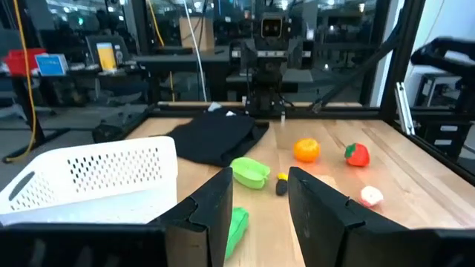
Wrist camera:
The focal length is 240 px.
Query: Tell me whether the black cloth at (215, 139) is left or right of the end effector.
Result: left
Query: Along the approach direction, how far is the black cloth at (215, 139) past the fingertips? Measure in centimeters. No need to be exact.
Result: 42 cm
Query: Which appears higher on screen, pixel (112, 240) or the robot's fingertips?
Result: the robot's fingertips
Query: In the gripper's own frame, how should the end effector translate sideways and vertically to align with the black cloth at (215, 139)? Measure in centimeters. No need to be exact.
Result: 7 cm to the left and 14 cm down
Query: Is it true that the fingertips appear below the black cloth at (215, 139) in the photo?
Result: yes
